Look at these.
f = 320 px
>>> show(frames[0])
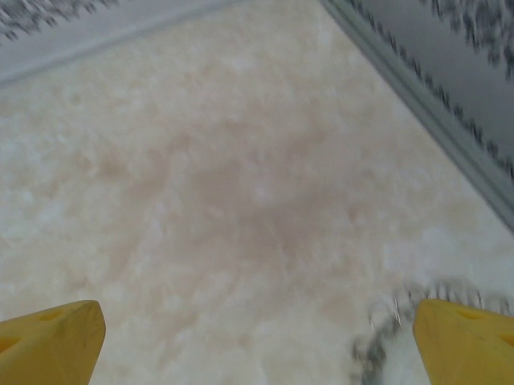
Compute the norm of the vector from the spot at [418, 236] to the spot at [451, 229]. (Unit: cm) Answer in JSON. {"estimate_cm": 3.0}
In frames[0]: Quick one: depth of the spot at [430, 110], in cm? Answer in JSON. {"estimate_cm": 37.2}
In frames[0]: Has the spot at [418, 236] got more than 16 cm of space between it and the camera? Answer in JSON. {"estimate": true}
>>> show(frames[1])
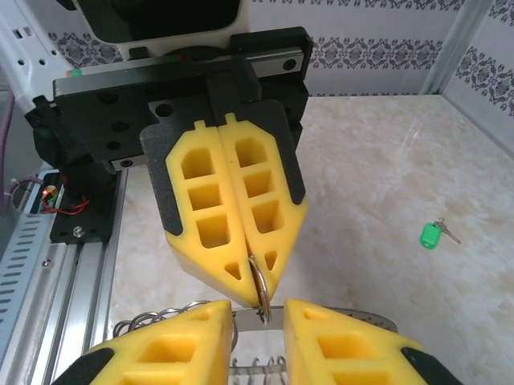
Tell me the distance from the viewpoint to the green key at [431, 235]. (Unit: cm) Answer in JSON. {"estimate_cm": 44.6}
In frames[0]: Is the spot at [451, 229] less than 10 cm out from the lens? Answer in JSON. {"estimate": false}
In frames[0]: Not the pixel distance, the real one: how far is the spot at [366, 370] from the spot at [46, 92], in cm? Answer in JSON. {"estimate_cm": 51.7}
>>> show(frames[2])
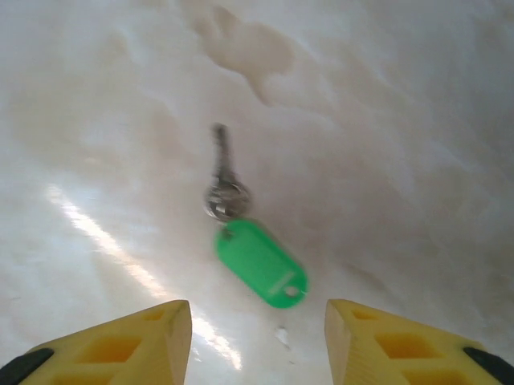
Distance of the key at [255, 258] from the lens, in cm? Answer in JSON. {"estimate_cm": 13.8}
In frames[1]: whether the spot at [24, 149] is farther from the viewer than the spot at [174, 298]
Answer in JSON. {"estimate": true}
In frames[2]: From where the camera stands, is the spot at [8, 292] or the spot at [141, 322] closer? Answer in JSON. {"estimate": "spot at [141, 322]"}
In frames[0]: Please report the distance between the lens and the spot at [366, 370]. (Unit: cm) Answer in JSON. {"estimate_cm": 24.1}
